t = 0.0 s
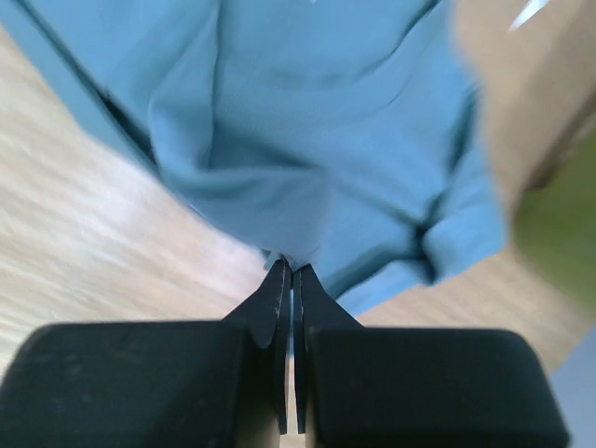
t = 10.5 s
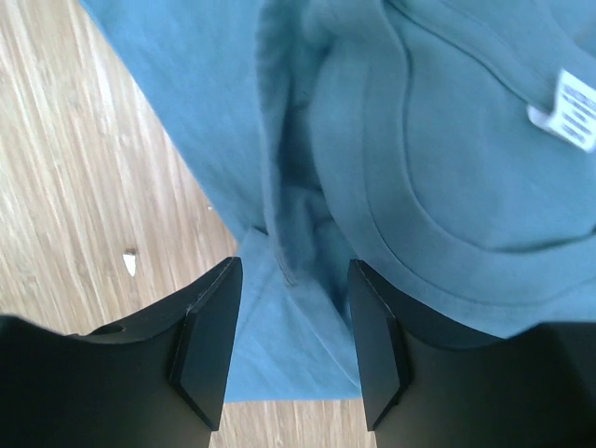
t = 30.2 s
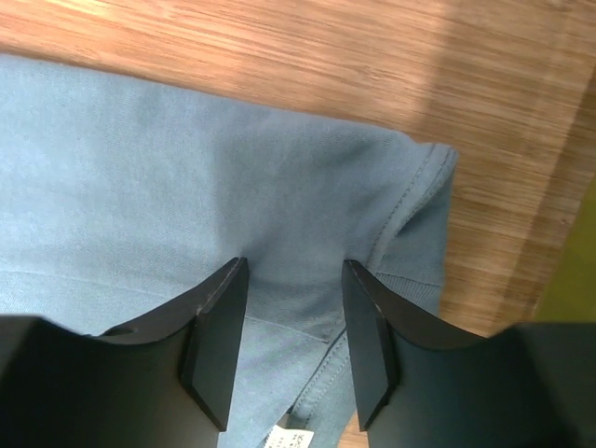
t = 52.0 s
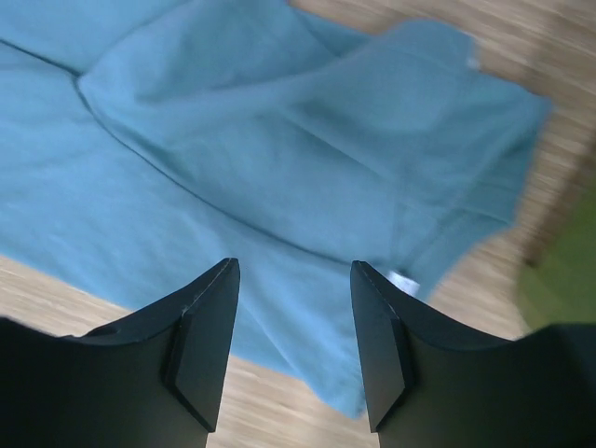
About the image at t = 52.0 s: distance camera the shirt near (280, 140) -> Somewhere near 24.0cm.
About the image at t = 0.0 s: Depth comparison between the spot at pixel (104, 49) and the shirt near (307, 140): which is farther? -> Looks like the shirt near (307, 140).
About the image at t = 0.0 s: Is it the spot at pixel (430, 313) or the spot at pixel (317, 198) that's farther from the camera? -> Probably the spot at pixel (430, 313).
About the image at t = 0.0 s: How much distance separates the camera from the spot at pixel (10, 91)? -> About 19.6cm from the camera.
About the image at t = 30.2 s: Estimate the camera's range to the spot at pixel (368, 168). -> Approximately 14.3cm.
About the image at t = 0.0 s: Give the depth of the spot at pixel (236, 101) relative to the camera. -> About 20.9cm.
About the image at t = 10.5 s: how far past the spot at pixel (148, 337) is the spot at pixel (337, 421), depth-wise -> It's 20.8cm deeper.
